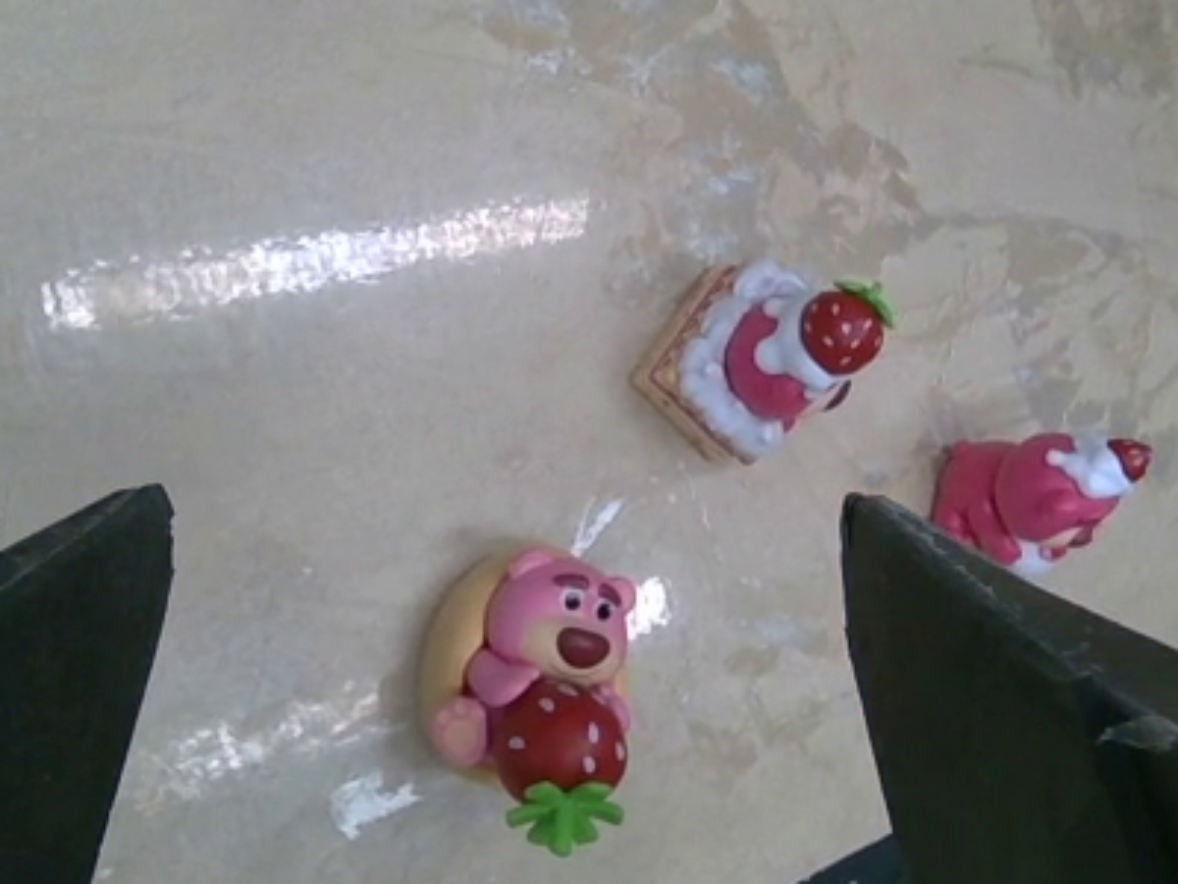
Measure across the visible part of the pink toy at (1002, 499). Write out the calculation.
True span ≈ 5.4 cm
Edges: (937, 493), (1112, 510)
Span in pixels = √((1112 - 937)² + (510 - 493)²) = 176 px
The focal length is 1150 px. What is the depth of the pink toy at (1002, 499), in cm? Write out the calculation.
Distance = focal length · true span / span in pixels = 1150 · 5.4 / 176 = 35.3 cm
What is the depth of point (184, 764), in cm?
27.0
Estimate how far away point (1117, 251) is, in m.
0.430
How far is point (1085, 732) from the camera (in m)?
0.079
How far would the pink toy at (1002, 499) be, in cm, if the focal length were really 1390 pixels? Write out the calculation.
Distance = focal length · true span / span in pixels = 1390 · 5.4 / 176 = 42.6 cm
